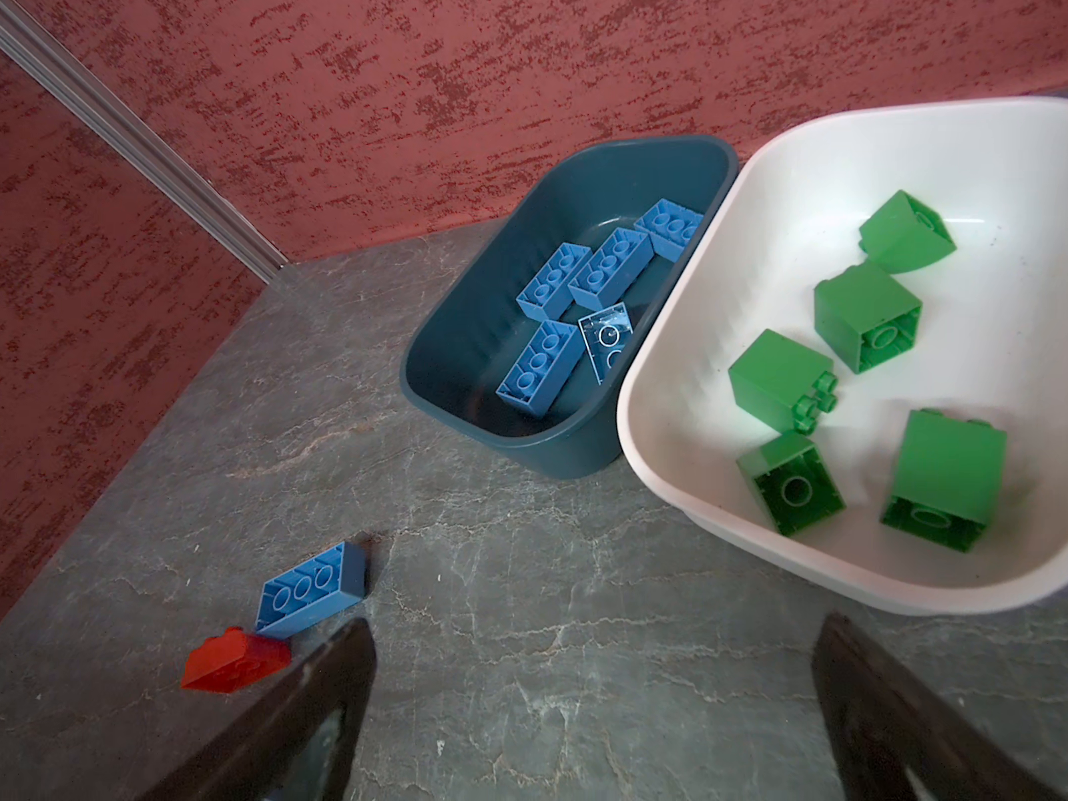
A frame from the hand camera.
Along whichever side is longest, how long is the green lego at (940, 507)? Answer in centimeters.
4.8 centimetres

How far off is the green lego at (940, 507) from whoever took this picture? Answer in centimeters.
16.8 centimetres

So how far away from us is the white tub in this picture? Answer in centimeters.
22.7 centimetres

